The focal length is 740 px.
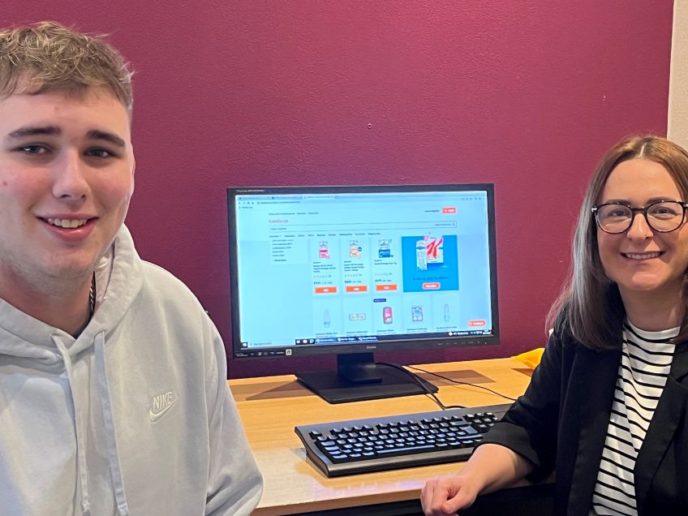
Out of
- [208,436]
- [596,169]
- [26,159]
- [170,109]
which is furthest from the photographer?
[170,109]

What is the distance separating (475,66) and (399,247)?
61cm

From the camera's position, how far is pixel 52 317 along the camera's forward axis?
114 centimetres

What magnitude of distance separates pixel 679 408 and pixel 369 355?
0.82 m

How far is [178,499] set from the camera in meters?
1.26

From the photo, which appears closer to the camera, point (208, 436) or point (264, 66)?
point (208, 436)

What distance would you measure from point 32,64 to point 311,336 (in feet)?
3.49

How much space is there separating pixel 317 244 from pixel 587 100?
990 millimetres

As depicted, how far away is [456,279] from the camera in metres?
1.99

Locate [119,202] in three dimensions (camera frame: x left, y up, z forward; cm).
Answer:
(34, 8, 112)

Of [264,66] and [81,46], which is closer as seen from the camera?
[81,46]

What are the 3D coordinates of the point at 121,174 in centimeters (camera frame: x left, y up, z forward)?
(34, 13, 112)

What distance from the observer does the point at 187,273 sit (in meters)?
2.00

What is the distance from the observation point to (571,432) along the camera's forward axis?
60.9 inches

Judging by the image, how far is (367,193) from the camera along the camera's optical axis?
193 cm

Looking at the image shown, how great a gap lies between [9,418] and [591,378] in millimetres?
1117

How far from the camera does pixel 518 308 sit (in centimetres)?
227

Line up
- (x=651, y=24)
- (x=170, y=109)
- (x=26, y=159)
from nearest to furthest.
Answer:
1. (x=26, y=159)
2. (x=170, y=109)
3. (x=651, y=24)

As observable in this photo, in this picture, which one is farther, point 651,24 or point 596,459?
point 651,24

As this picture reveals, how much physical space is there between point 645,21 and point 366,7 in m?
0.90

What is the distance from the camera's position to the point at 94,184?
42.3 inches

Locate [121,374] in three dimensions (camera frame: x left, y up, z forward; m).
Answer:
(0.36, -0.19, 1.20)

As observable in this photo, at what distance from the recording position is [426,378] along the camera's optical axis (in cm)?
206
